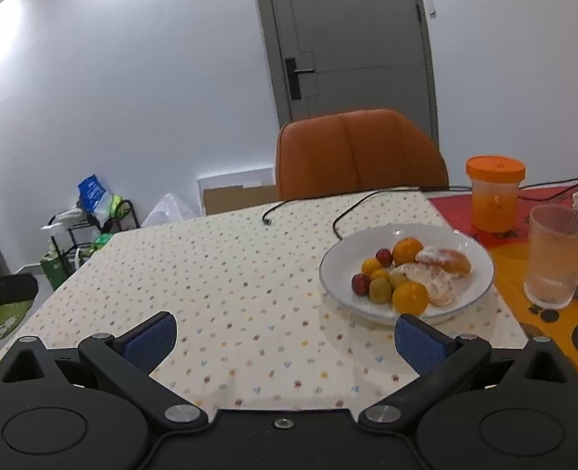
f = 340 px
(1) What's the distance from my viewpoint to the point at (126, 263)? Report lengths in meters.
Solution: roughly 0.598 meters
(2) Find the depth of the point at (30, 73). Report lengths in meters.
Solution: roughly 1.687 meters
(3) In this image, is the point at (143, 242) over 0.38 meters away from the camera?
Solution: yes
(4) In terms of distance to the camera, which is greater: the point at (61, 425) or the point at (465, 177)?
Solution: the point at (465, 177)
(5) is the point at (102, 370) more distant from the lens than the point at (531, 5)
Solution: no
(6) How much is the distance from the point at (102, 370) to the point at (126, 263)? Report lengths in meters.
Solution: roughly 0.594 meters
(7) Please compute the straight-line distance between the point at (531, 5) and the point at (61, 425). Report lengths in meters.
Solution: roughly 1.226 meters
